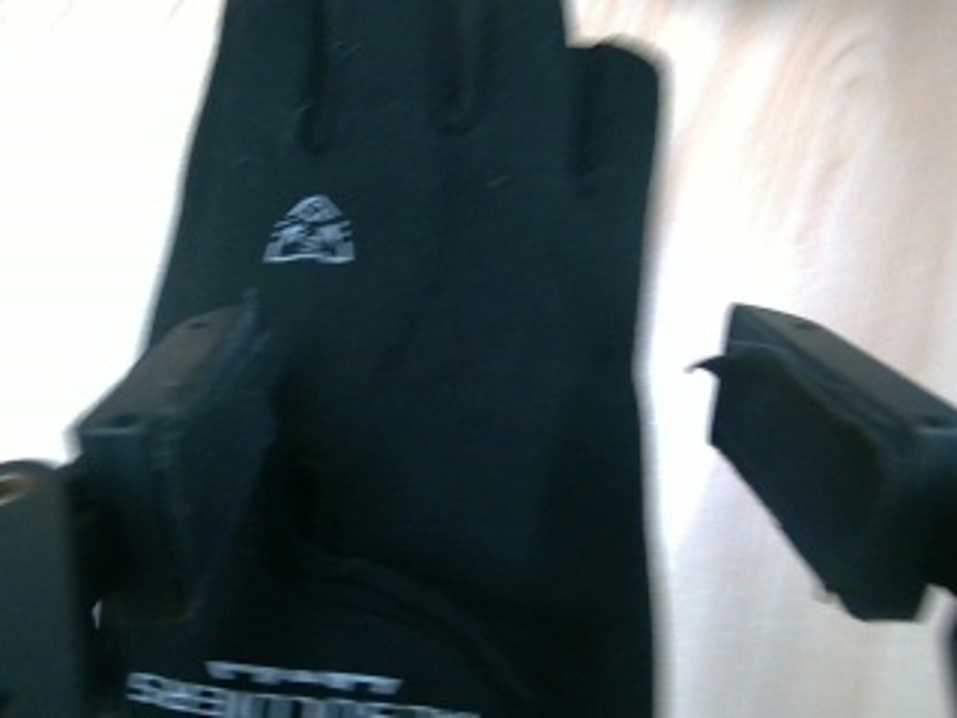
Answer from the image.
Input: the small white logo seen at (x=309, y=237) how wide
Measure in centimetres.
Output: ~1.8cm.
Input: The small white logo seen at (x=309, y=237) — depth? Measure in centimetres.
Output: ~15.4cm.
